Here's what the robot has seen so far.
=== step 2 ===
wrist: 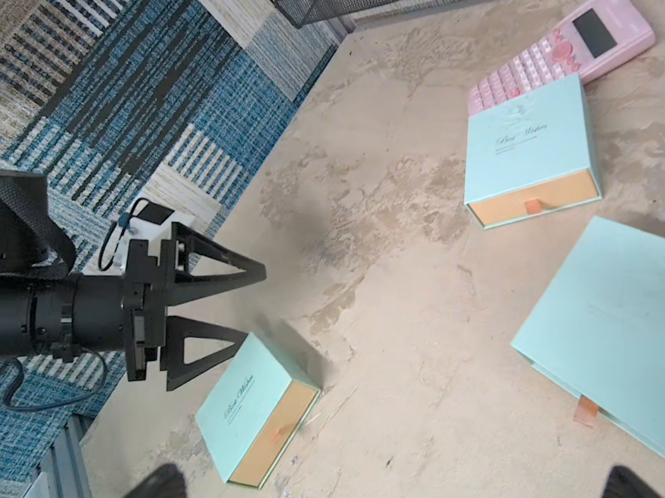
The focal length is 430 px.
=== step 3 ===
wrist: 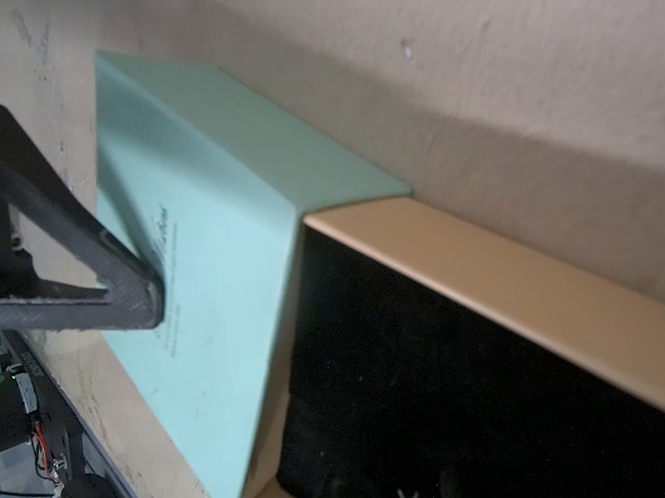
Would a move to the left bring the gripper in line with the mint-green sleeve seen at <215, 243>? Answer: Yes.
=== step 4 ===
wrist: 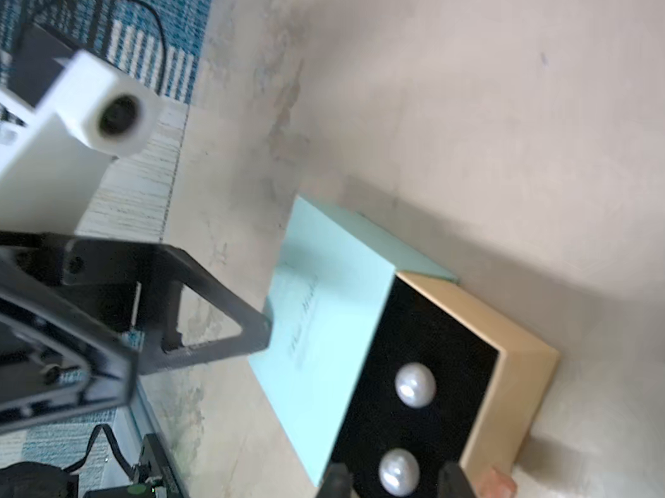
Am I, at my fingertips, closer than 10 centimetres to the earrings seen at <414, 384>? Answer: Yes.
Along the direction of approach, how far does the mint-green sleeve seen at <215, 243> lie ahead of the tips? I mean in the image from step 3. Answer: ~2.6 centimetres.
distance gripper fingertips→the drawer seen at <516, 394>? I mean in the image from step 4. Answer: ~5.2 centimetres.
